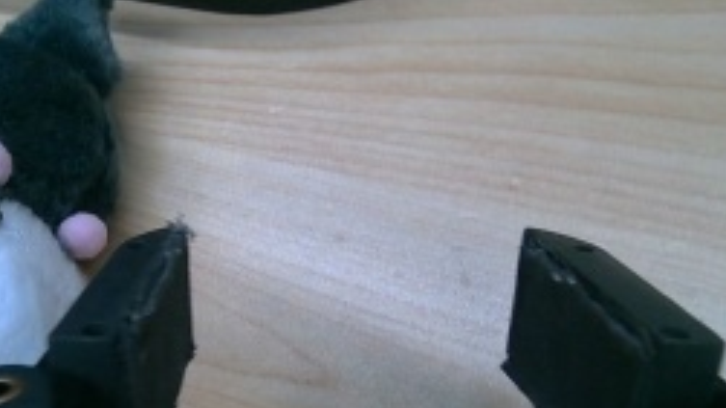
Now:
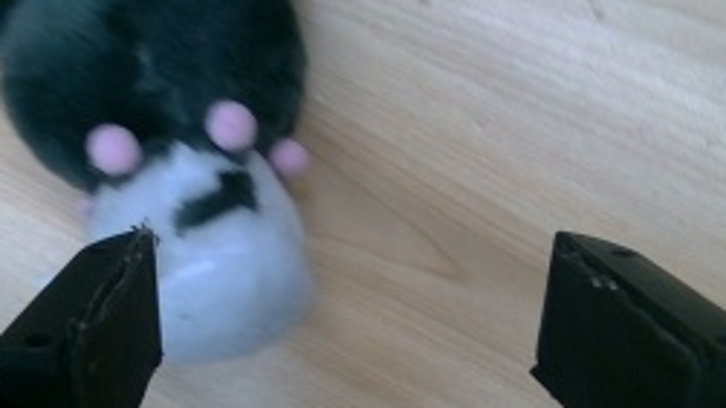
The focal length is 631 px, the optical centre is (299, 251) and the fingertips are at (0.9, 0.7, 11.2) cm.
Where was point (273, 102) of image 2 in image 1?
[51, 160]
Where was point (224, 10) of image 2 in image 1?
out of view
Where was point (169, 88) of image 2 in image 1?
out of view
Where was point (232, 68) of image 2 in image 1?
out of view
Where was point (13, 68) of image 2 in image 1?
out of view
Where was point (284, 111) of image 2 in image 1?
[70, 175]
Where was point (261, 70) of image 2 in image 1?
[38, 127]
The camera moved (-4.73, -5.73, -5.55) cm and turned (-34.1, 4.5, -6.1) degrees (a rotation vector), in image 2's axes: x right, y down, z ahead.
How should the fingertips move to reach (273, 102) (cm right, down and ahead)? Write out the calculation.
Match in image 1: (51, 160)
Lens distortion: small
Corrected for the turn = (51, 160) rotated by (34.1, -4.5, 6.1) degrees = (-73, -387)
Shift in y = -387 − 102 = -489 px
Pixels from centre = -387 − 251 = -638 px
Depth = (focal length × move down − pixels from centre × move ahead) ÷ shift = (631 × (-5.73) − (-638) × (-5.55)) ÷ (-489) = (-3615.63 − 3540.9) ÷ (-489) = -7156.53 ÷ (-489) = 14.6 cm
Right of the camera = (x − centre x) × depth ÷ focal length = (273 − 299) × 14.6 ÷ 631 = -0.6 cm
Down from the camera = (y − centre y) × depth ÷ focal length = (102 − 251) × 14.6 ÷ 631 = -3.4 cm
From the fingertips = (right, down, depth) − fingertips = (-0.6, -3.4, 14.6) − (0.9, 0.7, 11.2) = (-1.5, -4.1, 3.4) cm
Is that point where the fingertips would close? no
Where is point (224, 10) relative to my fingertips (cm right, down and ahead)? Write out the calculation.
Match in image 1: out of view, so can't triangulate
Depth ≈ 13.6 cm
Right of the camera = (x − centre x) × depth ÷ focal length = (224 − 299) × 13.6 ÷ 631 = -1.6 cm
Down from the camera = (y − centre y) × depth ÷ focal length = (10 − 251) × 13.6 ÷ 631 = -5.2 cm
From the fingertips = (right, down, depth) − fingertips = (-1.6, -5.2, 13.6) − (0.9, 0.7, 11.2) = (-2.5, -5.9, 2.4) cm
Is that point where the fingertips would close? no
